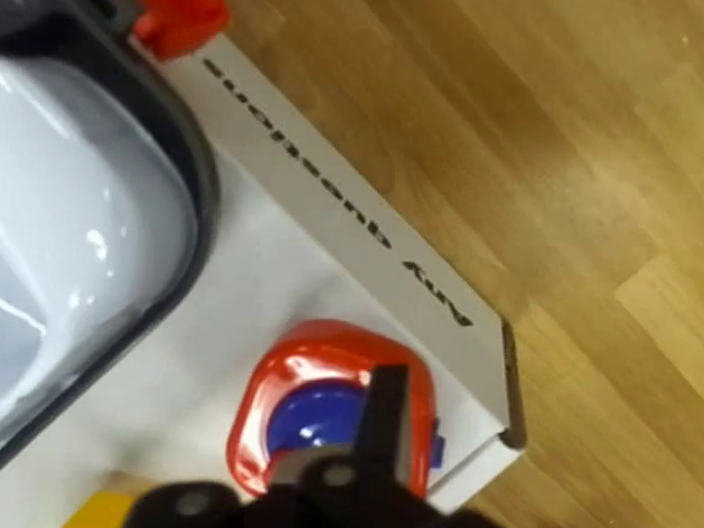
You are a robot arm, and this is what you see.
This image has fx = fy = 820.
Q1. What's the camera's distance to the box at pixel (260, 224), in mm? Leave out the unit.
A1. 233

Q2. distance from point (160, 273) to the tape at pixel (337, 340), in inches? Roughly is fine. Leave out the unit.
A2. 2

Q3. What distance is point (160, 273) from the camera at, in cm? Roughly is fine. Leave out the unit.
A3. 21

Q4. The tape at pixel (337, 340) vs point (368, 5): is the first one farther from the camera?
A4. No

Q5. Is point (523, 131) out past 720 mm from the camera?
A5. No

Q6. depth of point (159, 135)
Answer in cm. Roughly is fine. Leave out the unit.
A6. 20

